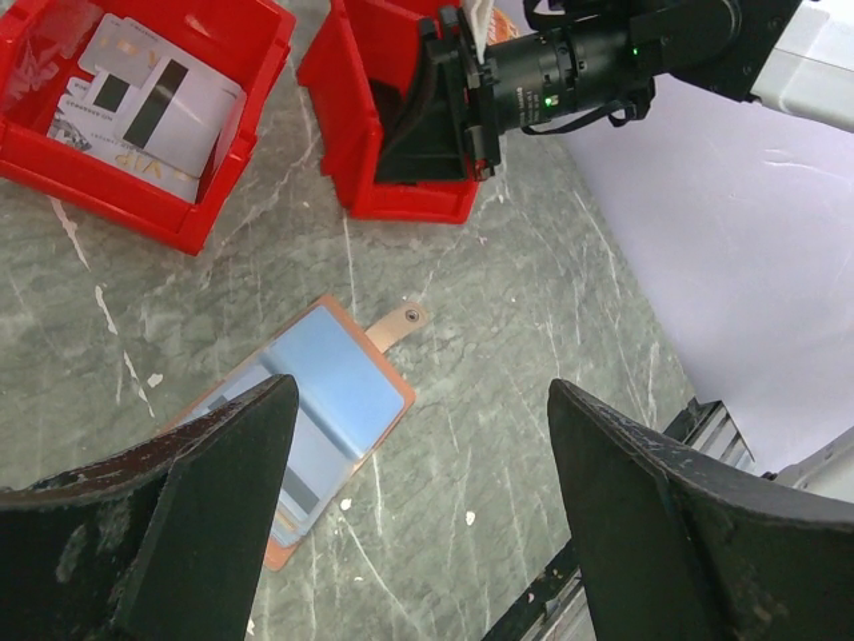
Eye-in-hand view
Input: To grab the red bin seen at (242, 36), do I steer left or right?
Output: The lateral correction needed for the red bin seen at (242, 36) is to the left.
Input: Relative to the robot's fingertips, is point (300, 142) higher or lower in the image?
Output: Point (300, 142) is higher in the image.
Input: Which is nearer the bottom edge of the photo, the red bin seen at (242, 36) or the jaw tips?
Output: The jaw tips are closer to the bottom edge than the red bin seen at (242, 36).
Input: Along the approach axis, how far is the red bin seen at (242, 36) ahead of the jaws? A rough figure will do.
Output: Projected onto the approach axis, the distance from the fingertips to the red bin seen at (242, 36) comes to 0.31m.
